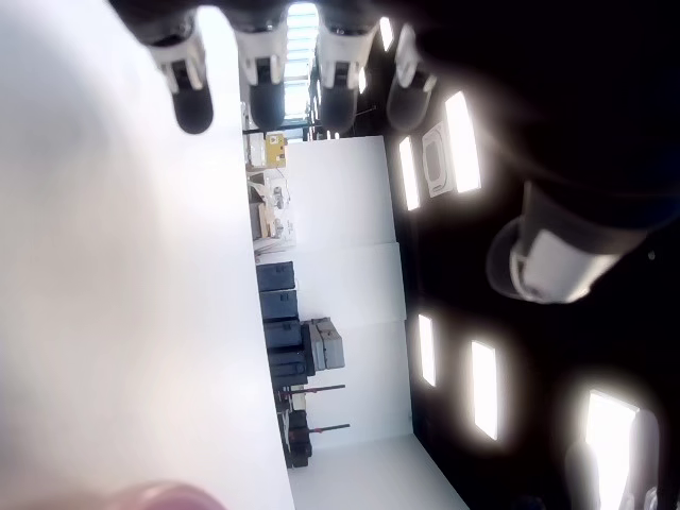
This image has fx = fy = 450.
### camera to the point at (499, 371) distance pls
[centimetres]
254.8cm

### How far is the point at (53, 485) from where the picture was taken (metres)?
0.057m

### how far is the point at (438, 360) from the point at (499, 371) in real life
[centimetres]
75.5cm

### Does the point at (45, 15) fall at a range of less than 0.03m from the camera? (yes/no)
no

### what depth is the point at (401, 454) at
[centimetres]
339.6cm

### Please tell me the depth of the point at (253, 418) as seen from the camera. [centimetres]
34.5cm

